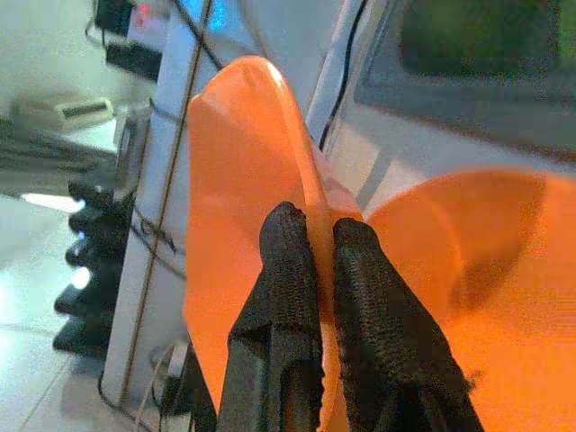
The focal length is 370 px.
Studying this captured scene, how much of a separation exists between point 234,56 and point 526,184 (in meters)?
0.414

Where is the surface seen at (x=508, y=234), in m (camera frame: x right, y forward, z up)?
(0.093, 0.155, -0.007)

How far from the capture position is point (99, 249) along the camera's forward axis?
0.631 m

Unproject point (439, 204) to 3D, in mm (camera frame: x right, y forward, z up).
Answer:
(78, 190, 7)

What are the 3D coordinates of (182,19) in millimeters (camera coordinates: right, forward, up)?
(-131, 434, 239)

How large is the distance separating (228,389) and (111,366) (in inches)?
27.55

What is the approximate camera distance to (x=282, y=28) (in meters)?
0.469

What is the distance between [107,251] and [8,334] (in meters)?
0.345

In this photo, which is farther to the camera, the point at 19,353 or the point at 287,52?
the point at 19,353

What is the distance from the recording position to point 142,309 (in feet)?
2.012

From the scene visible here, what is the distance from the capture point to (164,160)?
50.5 cm

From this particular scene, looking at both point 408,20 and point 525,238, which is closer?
point 525,238

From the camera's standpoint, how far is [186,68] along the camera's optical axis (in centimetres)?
46.3

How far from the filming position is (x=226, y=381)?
6.2 centimetres

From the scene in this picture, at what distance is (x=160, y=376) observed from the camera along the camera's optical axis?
2.107ft

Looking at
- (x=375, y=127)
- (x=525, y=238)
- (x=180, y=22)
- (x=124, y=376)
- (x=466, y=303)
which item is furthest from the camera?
(x=124, y=376)

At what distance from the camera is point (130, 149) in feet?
1.504

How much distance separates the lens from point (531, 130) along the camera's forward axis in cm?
16.4

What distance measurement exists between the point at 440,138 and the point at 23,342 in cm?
88.0

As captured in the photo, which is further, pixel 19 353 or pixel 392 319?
pixel 19 353

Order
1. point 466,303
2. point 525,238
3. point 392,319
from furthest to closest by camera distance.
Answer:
point 466,303 > point 525,238 > point 392,319

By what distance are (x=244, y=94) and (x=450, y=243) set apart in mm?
128

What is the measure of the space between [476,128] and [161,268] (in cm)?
51.1
